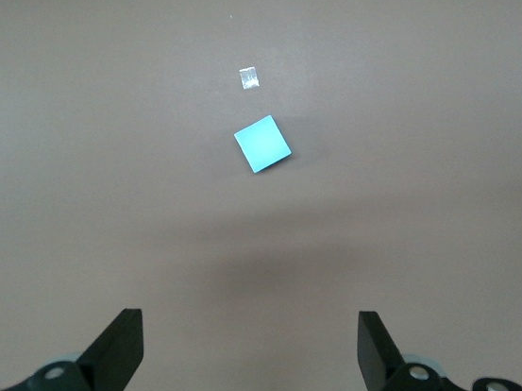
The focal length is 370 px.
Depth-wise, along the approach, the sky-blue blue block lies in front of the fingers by 375 mm.
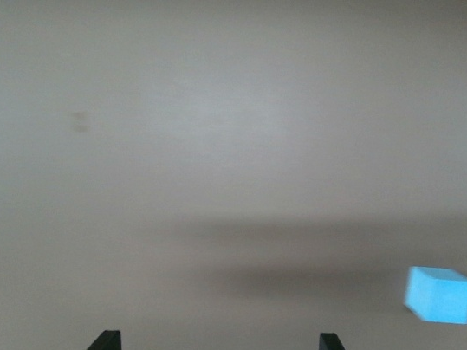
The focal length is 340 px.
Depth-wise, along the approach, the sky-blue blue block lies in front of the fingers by 279 mm.
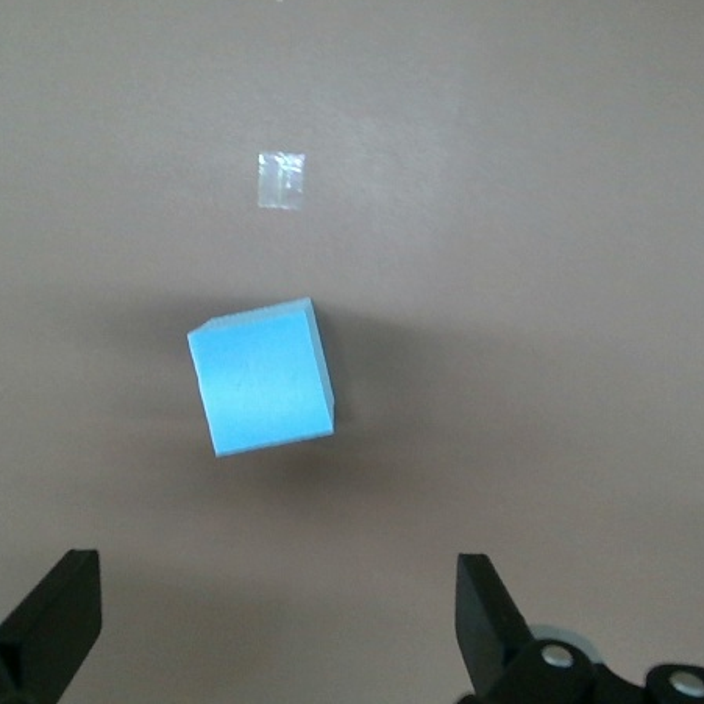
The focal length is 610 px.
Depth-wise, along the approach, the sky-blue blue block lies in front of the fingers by 132 mm.
